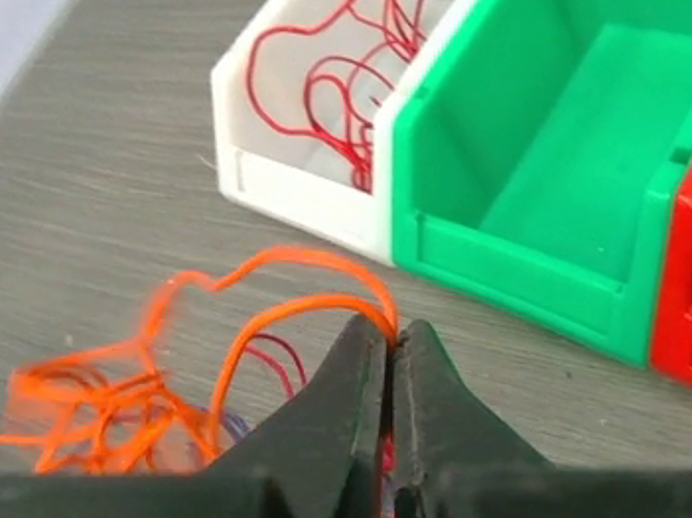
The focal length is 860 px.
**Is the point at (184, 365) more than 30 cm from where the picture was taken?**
Yep

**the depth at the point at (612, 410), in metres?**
0.322 m

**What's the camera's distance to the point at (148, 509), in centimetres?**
3.5 cm

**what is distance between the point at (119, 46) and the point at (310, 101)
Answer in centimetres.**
24.8 cm

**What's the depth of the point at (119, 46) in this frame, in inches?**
25.1 in

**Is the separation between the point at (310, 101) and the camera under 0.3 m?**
Nope

